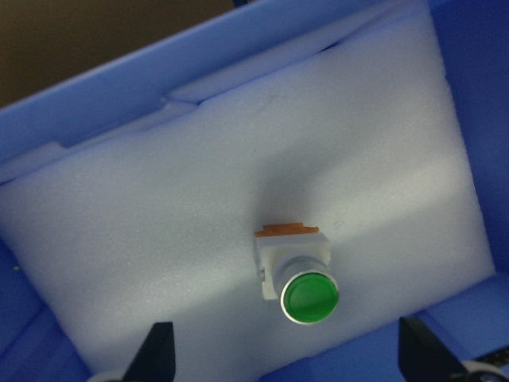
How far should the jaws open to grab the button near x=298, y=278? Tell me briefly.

Around 0.029 m, I'd say.

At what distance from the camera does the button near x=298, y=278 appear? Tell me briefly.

The camera is 0.184 m from the button near x=298, y=278.

